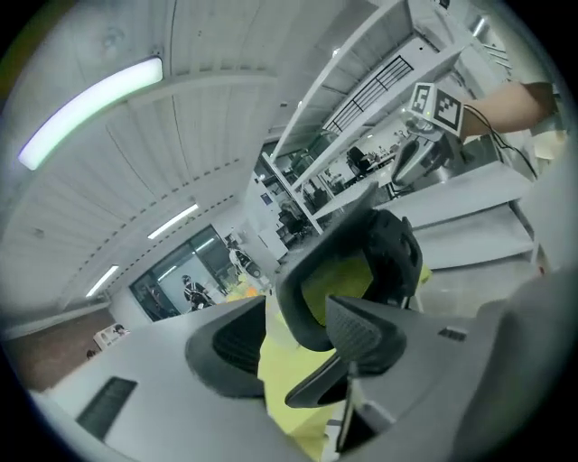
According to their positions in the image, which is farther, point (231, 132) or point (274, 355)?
point (231, 132)

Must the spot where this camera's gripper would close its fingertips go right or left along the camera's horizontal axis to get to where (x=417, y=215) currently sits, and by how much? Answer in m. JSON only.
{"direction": "right", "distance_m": 1.008}

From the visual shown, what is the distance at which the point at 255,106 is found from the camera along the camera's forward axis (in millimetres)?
1680

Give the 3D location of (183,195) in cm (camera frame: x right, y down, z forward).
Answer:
(-210.0, -68.3, 221.5)

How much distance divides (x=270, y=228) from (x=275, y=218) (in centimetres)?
58.4

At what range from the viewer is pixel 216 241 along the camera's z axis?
420.9 centimetres

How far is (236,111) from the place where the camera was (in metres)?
1.56

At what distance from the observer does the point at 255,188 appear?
499.7cm

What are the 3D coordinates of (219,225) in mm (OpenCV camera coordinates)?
(-2391, -170, 4189)

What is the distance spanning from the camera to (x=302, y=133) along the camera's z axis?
1357 mm

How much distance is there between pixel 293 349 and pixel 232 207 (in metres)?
4.71

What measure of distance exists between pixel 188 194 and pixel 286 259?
10.376 ft

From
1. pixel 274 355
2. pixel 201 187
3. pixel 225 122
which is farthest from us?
pixel 201 187

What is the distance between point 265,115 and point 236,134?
0.63 m

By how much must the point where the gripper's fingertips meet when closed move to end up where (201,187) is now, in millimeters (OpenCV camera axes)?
(-1825, -929, 2300)

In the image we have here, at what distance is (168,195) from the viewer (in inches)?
80.38

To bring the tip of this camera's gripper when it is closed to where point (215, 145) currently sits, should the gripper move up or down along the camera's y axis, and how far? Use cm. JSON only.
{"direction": "up", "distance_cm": 151.4}

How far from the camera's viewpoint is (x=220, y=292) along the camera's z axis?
3.63 metres

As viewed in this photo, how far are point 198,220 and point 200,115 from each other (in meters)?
3.44

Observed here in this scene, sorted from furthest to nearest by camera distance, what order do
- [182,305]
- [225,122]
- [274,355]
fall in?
[182,305] > [225,122] > [274,355]

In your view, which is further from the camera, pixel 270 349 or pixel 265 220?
pixel 265 220

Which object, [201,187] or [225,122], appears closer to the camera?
[225,122]

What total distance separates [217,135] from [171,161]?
82.4 cm

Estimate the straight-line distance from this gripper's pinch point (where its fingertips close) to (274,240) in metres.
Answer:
4.44

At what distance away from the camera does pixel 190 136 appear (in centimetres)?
141.6

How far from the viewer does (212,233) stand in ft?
13.81

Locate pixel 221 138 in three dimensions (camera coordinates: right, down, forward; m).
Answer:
(-1.174, -1.549, 1.894)
